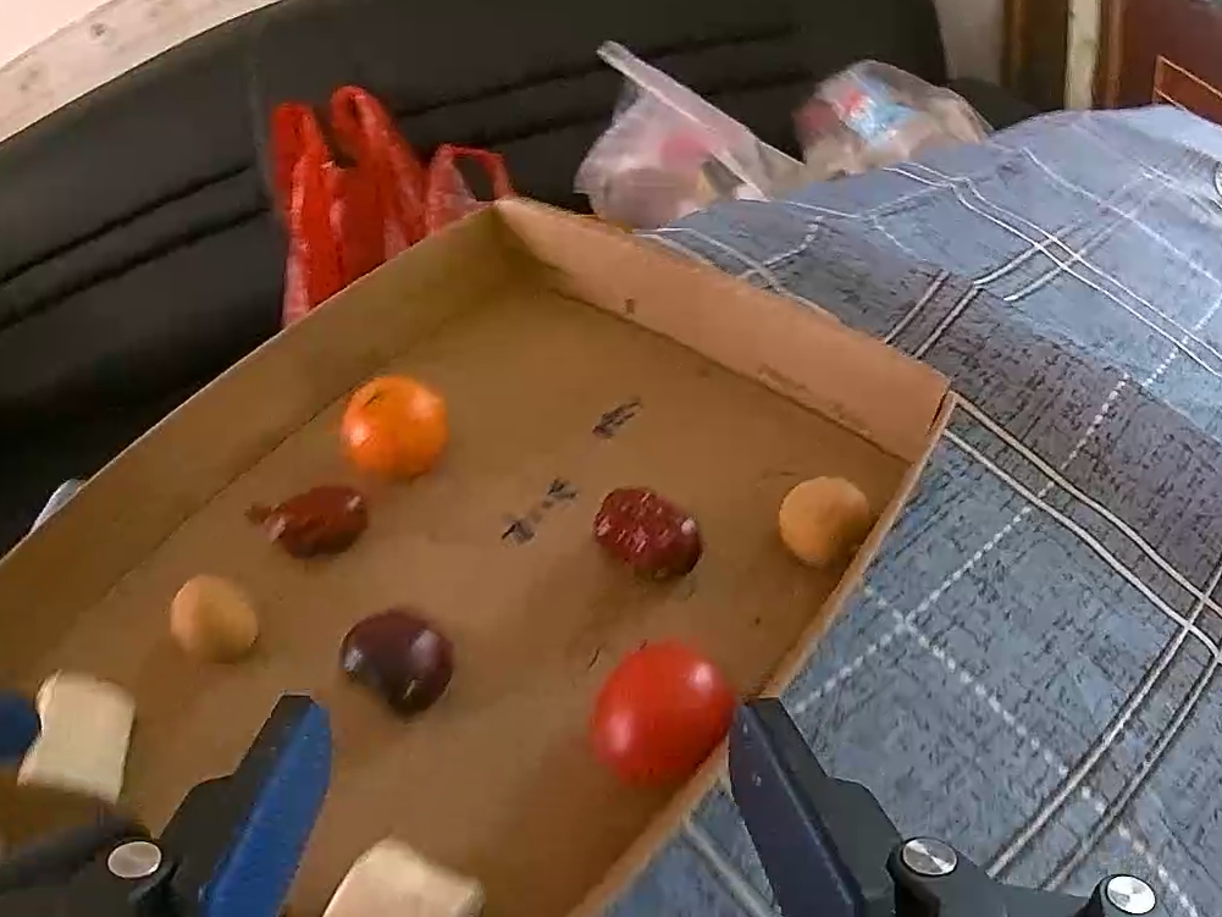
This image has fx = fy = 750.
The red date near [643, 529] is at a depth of 21 centimeters.
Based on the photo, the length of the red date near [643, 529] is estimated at 3 centimeters.
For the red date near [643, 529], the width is 2 centimeters.
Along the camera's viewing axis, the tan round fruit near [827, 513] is 20 centimeters out.
